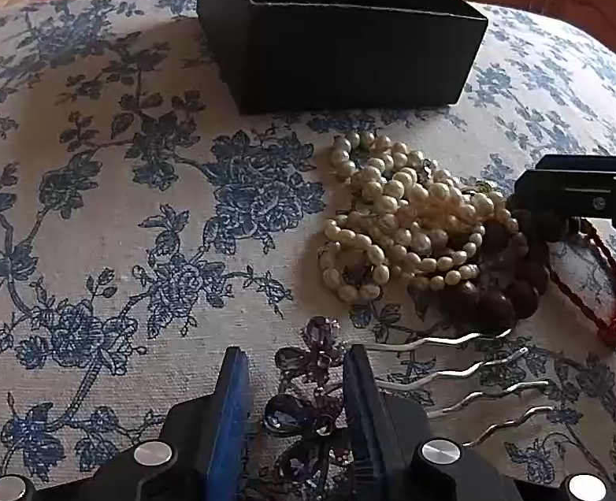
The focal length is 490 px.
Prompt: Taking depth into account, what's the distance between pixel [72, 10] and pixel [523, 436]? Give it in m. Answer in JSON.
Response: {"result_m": 0.35}

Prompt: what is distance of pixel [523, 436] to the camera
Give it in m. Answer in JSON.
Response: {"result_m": 0.14}

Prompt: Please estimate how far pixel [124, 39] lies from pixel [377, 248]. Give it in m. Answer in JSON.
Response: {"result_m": 0.21}

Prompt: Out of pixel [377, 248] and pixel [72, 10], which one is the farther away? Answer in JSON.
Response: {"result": "pixel [72, 10]"}

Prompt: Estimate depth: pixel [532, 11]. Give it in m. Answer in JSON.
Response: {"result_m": 1.34}

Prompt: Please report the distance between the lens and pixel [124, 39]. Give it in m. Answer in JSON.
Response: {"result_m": 0.26}

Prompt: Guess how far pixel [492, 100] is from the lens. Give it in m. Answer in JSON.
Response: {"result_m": 0.28}

